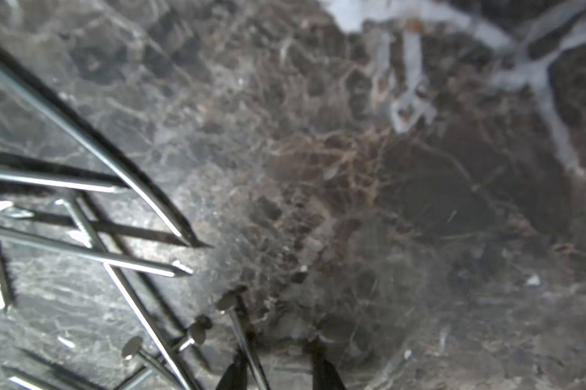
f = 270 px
To line the gripper up with the nail seen at (x=228, y=303), it should move 1.6 centimetres left and 2.7 centimetres up.
